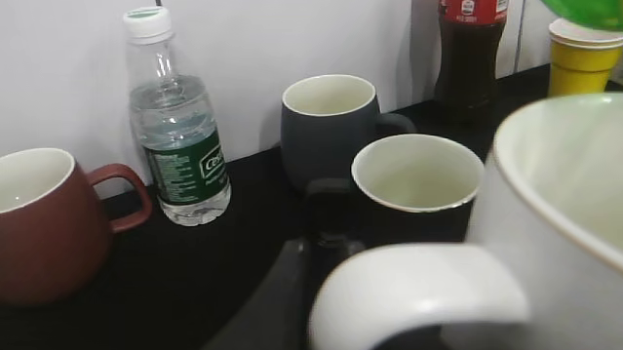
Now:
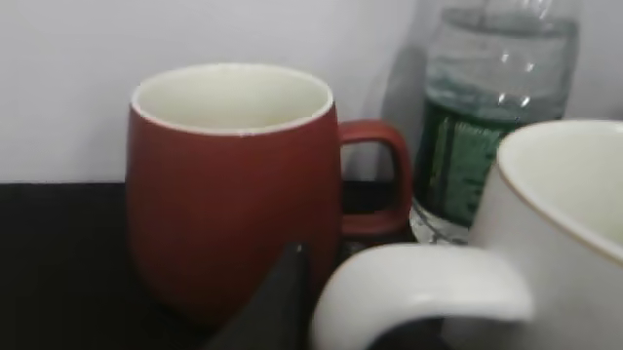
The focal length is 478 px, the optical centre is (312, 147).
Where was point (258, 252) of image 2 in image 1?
[61, 254]
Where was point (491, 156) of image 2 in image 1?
[176, 167]
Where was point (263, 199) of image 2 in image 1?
[53, 230]
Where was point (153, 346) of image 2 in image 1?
[24, 315]
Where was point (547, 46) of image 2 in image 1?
[181, 111]
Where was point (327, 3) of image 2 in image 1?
[73, 97]
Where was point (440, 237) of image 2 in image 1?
[173, 211]
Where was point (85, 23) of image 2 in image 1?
out of view
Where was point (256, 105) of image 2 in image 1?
[44, 175]
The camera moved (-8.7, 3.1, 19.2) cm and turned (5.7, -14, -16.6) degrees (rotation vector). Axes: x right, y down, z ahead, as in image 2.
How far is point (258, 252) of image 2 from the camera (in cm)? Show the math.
In image 1: (61, 254)
Lens distortion: small
Without the rotation = (61, 254) rotated by (-5.7, 14, 16.6) degrees = (167, 237)
Shift in x = 167 - 258 = -91 px
Pixels from centre = 167 - 312 = -145 px
Depth = (focal length × move right - pixels from centre × move ahead) / shift = (478 × (-8.7) - (-145) × 19.2) / (-91) = (-4158.6 - (-2784)) / (-91) = -1374.6 / (-91) = 15.1 cm
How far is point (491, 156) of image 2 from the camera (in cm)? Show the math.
In image 1: (176, 167)
Lens distortion: small
Without the rotation = (176, 167) rotated by (-5.7, 14, 16.6) degrees = (288, 191)
Shift in x = 288 - 491 = -203 px
Pixels from centre = 288 - 312 = -24 px
Depth = (focal length × move right - pixels from centre × move ahead) / shift = (478 × (-8.7) - (-24) × 19.2) / (-203) = (-4158.6 - (-460.8)) / (-203) = -3697.8 / (-203) = 18.2 cm
